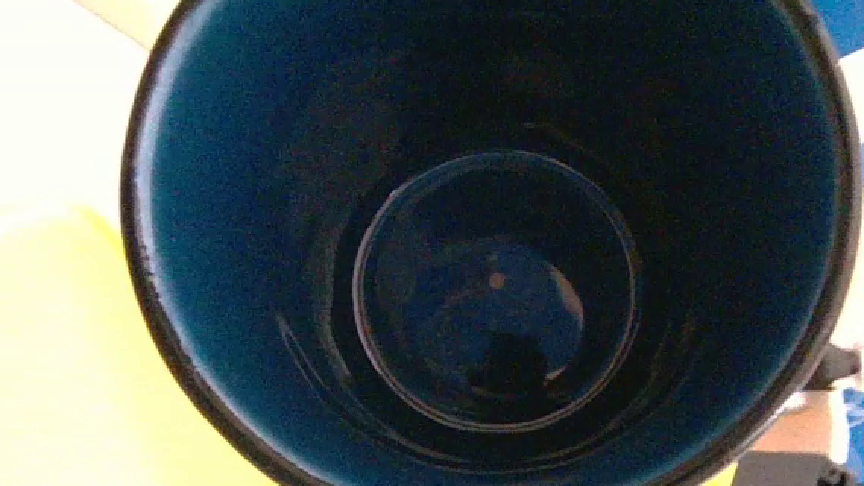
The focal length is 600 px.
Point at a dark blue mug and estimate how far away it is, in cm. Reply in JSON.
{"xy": [491, 237], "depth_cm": 13.2}
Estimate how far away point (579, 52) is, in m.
0.10
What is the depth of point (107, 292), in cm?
41.9
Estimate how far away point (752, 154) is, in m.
0.09
